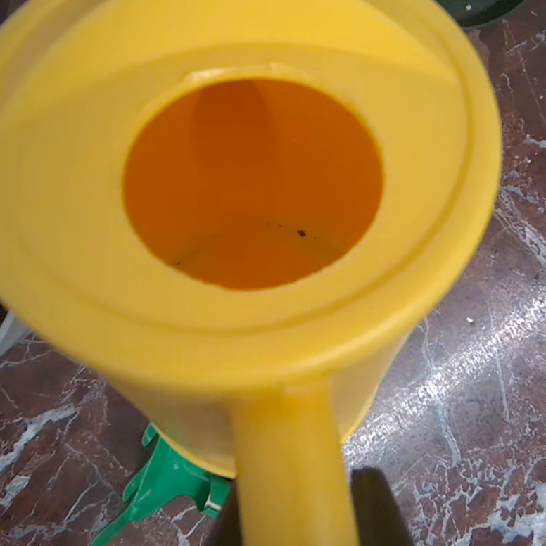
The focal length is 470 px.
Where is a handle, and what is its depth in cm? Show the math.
Position in the image: (299, 530)
Edges: (240, 528), (353, 513)
Apparent size = √((353 − 240)² + (528 − 513)²) = 114 px
True size ≈ 1.4 cm
Depth = focal length × true size ÷ apparent size = 470 × 1.4 ÷ 114 = 5.8 cm
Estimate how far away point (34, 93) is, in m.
0.074
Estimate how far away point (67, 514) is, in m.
0.276
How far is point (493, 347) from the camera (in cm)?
29.5
